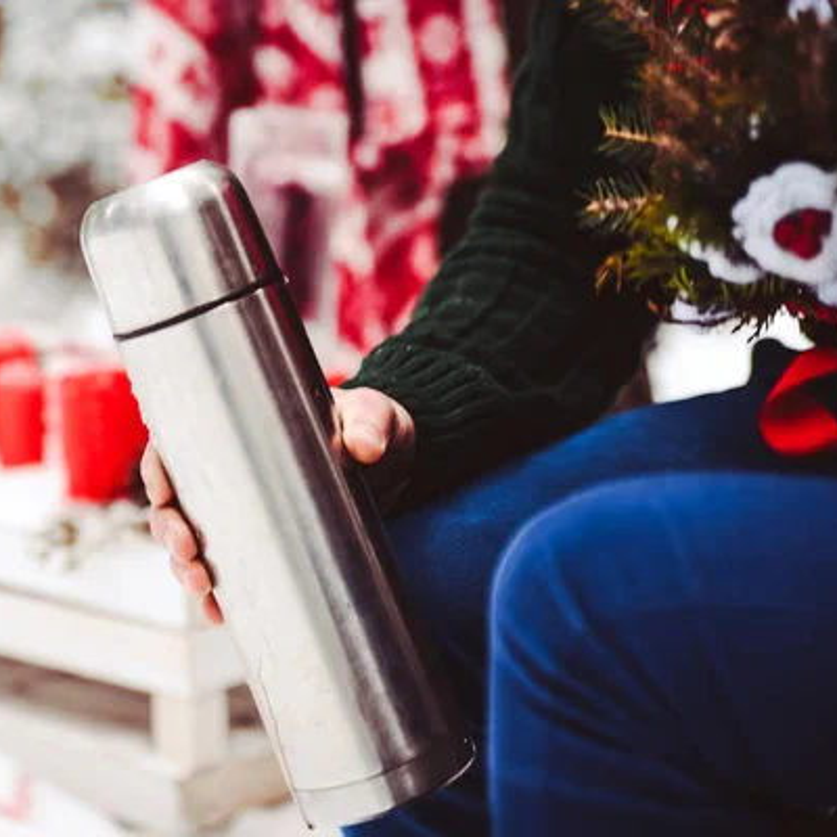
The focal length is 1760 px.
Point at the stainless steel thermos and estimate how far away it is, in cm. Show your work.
Position in the image: (270, 496)
Endpoints: (151, 183), (396, 804)
Size in pixels = sqrt((396 - 151)^2 + (804 - 183)^2) = 668 px
Actual size: about 30.4 cm
Depth = focal length * actual size / size in pixels = 1760 * 30.4 / 668 = 80.1 cm
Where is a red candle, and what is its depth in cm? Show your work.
Position in the image: (99, 432)
Endpoints: (93, 363), (103, 501)
Size in pixels = sqrt((103 - 93)^2 + (501 - 363)^2) = 138 px
Actual size: about 9.6 cm
Depth = focal length * actual size / size in pixels = 1760 * 9.6 / 138 = 122.4 cm
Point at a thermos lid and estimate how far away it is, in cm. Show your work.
Position in the image: (174, 247)
Endpoints: (93, 275), (258, 220)
Size in pixels = sqrt((258 - 93)^2 + (275 - 220)^2) = 174 px
Actual size: about 7.8 cm
Depth = focal length * actual size / size in pixels = 1760 * 7.8 / 174 = 78.9 cm
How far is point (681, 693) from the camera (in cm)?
72.4
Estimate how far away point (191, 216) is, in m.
0.786
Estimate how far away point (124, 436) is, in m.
1.219
